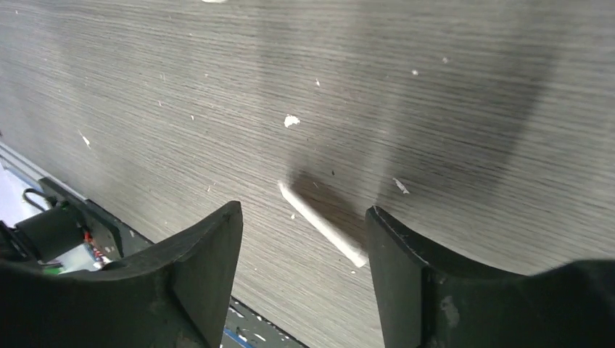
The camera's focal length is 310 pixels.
The table at pixel (450, 87) — depth? I need it in cm. 11.6cm
Please report the distance between the lens and the surface at (44, 220). I need it in cm. 40.3cm
Is it the surface at (390, 283) or the surface at (369, 75) that's farther from the camera? the surface at (369, 75)
From where this photo was taken, how far away is the surface at (563, 252)? I need it in cm. 11.8cm
